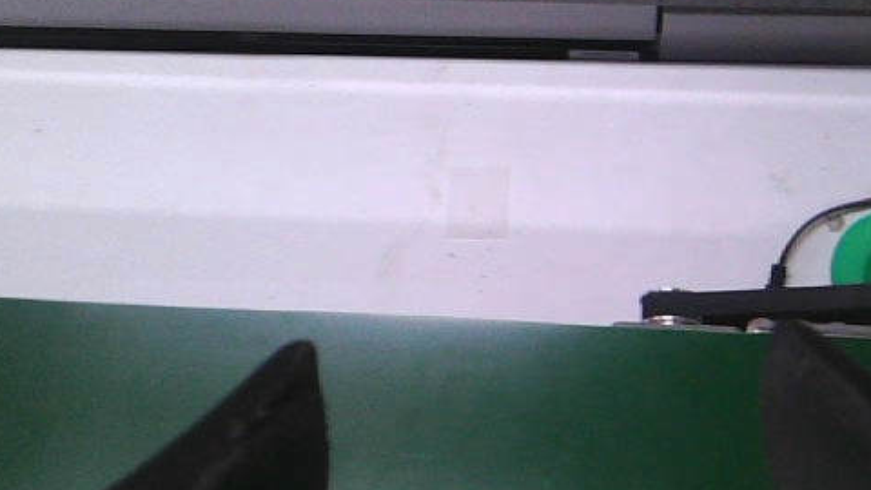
which vertical way in the frame should the gripper move to stay clear of the belt at (541, 450)?
A) down
B) up
Answer: B)
In the photo, does the black bracket at (795, 305) need to be moved right or left to come in line with the stationary gripper?
A) left
B) right
Answer: A)
Relative to the belt at (541, 450), is the black bracket at (795, 305) on the left or the right in the image?
A) left
B) right
Answer: B)
